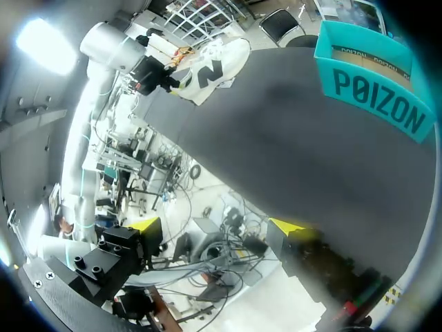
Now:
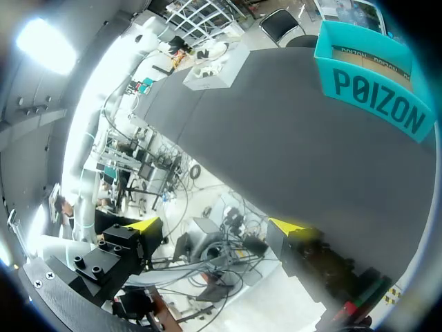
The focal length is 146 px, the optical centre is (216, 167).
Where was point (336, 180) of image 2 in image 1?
[336, 180]
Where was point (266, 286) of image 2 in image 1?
[266, 286]
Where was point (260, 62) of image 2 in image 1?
[260, 62]
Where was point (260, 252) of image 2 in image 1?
[260, 252]
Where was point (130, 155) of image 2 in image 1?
[130, 155]
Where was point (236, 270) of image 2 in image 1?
[236, 270]
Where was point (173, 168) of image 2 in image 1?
[173, 168]
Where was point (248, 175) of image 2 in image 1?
[248, 175]
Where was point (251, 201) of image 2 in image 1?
[251, 201]
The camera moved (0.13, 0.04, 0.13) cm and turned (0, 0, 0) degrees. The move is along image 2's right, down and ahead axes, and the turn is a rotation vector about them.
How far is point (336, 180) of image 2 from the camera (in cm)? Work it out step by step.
In image 1: (336, 180)
Lens distortion: too large to triangulate
Estimated depth ≈ 27.7 cm
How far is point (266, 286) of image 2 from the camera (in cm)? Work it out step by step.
In image 1: (266, 286)
Lens distortion: too large to triangulate
Estimated depth ≈ 84.0 cm
